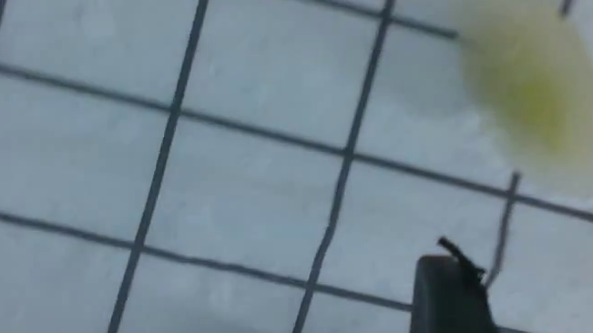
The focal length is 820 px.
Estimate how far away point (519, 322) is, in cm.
23.4
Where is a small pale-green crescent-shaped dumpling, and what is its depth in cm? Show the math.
Location: (536, 85)
Edges: (484, 114), (588, 54)
Span in the image = sqrt((588 - 484)^2 + (114 - 54)^2) = 120 px
Physical span: about 3.4 cm
Distance = focal length * physical span / span in the image = 820 * 3.4 / 120 = 23.2 cm
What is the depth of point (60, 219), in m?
0.21
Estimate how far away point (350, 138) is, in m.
0.22
